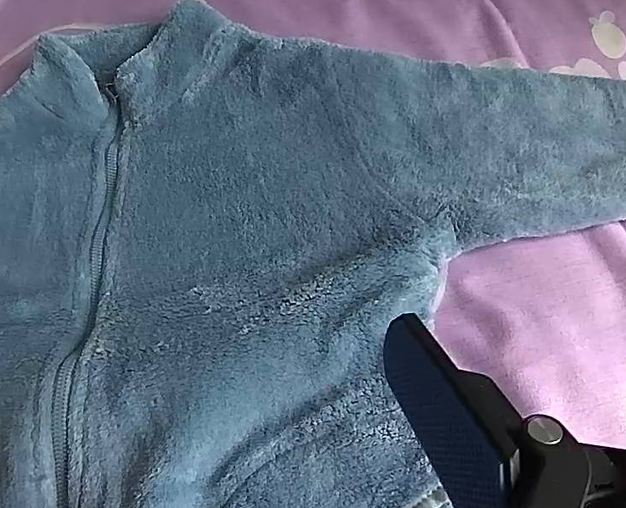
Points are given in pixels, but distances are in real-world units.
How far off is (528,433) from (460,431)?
0.55 inches

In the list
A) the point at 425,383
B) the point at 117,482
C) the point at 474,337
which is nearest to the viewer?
the point at 425,383

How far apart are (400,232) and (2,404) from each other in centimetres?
22.4

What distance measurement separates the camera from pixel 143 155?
1.056 feet

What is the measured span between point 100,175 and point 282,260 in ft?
0.46

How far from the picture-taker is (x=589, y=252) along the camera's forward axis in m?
0.27

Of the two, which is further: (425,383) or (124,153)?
(124,153)

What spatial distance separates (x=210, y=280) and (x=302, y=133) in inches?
4.41

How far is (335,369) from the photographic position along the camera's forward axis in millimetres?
236

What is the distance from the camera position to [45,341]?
0.25 meters

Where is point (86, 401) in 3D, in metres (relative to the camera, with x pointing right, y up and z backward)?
(-0.102, -0.073, -0.223)

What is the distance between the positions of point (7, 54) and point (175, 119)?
21.5 centimetres

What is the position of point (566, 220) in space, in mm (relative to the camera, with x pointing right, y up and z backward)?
(148, 13, -277)

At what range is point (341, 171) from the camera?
0.989ft

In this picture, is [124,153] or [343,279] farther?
[124,153]

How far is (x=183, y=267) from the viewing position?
279 millimetres

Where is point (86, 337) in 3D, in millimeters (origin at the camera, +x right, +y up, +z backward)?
(-116, -47, -254)

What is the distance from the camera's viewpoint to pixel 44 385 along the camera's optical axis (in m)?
0.23

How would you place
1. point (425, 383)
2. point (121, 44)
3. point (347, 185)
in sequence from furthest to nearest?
point (121, 44), point (347, 185), point (425, 383)

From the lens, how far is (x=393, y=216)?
0.920 ft

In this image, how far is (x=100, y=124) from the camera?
342 millimetres

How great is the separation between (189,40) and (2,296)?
0.722 ft

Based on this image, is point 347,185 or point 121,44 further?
point 121,44
